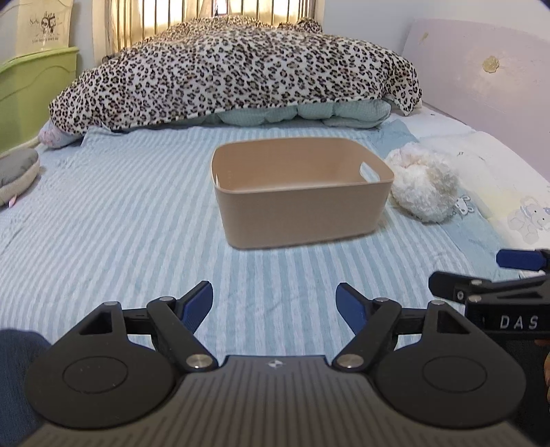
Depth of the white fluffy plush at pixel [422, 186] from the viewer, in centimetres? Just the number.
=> 45.8
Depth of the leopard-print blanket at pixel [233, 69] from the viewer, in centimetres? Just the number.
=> 75.7
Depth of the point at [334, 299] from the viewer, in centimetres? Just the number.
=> 34.4
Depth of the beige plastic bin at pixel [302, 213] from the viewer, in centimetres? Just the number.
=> 37.2
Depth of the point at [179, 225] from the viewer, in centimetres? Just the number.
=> 45.1
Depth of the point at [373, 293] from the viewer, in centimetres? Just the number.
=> 35.2
